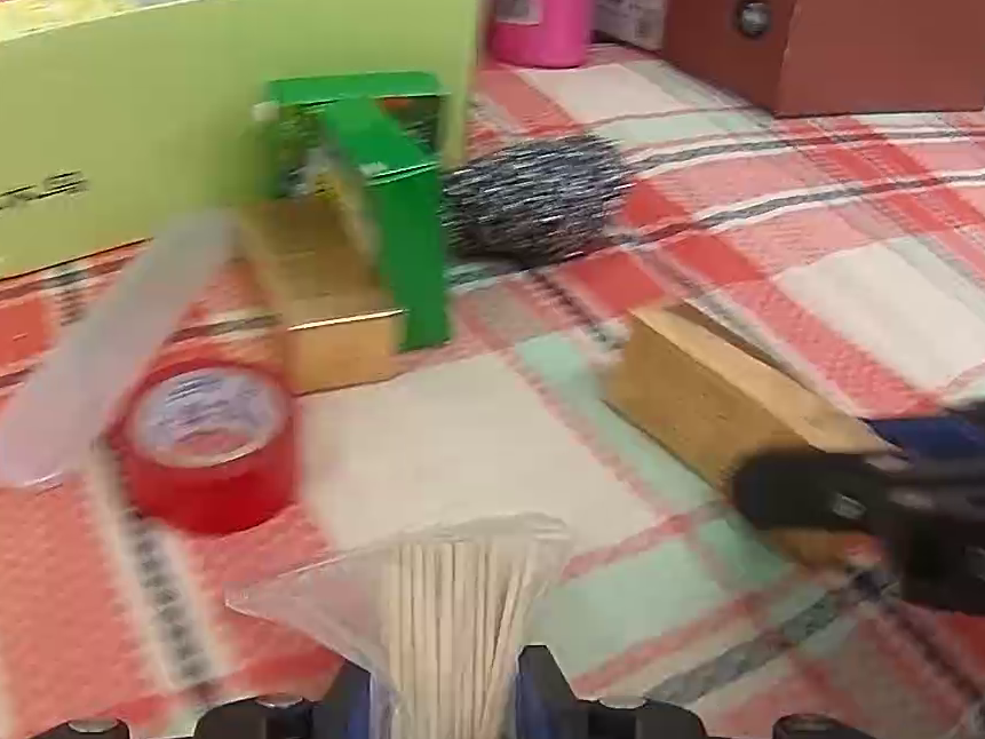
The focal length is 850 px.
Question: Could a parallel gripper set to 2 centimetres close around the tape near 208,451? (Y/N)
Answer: N.

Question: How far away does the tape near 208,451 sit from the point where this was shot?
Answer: 7.5 inches.

